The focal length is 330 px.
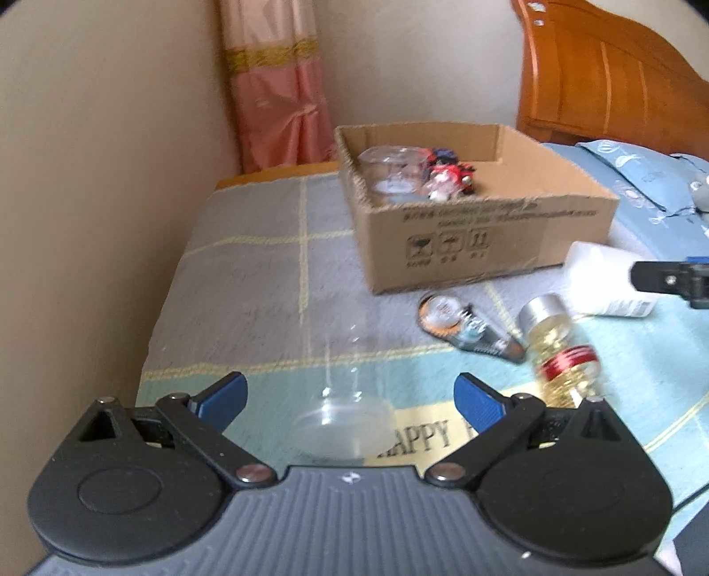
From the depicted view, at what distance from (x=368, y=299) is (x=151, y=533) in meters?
0.232

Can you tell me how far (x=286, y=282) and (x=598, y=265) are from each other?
268mm

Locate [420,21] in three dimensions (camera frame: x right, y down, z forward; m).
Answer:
(0.227, -0.907, 0.783)

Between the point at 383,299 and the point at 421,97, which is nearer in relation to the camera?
the point at 383,299

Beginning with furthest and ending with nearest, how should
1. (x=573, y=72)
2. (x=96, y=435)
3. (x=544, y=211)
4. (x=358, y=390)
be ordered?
1. (x=573, y=72)
2. (x=544, y=211)
3. (x=358, y=390)
4. (x=96, y=435)

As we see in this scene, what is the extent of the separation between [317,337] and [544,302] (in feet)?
0.533

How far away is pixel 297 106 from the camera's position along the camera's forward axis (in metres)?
0.693

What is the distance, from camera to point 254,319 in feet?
0.821

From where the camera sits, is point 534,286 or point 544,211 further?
point 534,286

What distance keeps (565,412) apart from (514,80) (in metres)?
1.302

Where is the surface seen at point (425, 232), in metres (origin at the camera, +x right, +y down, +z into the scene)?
(0.052, -0.046, 0.226)

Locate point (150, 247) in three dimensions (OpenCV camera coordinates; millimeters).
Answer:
(-253, -63, 360)

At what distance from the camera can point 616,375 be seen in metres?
0.189

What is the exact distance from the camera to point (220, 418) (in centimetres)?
10.6

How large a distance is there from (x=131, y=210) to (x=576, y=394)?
1.463 feet

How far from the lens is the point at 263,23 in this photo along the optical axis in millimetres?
512

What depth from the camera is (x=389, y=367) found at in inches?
8.54

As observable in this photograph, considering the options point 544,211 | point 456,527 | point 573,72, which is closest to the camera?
point 456,527

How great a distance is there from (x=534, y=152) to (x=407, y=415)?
365 millimetres

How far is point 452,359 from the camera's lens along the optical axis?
0.218 m

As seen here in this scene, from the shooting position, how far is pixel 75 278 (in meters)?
0.218

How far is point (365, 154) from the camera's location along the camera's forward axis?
1.112ft

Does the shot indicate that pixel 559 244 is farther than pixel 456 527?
Yes
